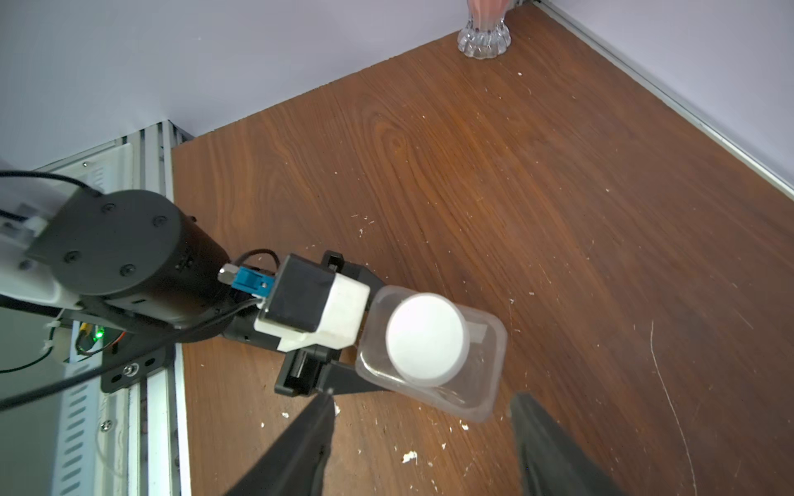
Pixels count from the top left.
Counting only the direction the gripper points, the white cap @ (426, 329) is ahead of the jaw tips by 0.040 meters.
